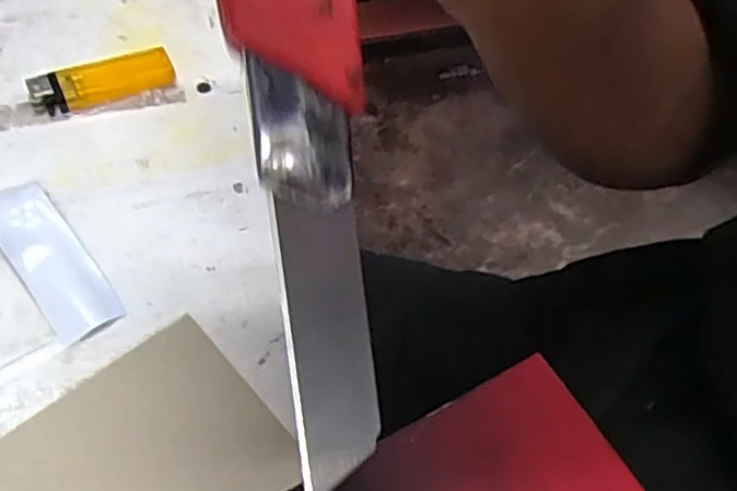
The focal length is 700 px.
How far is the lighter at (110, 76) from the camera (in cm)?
40.3
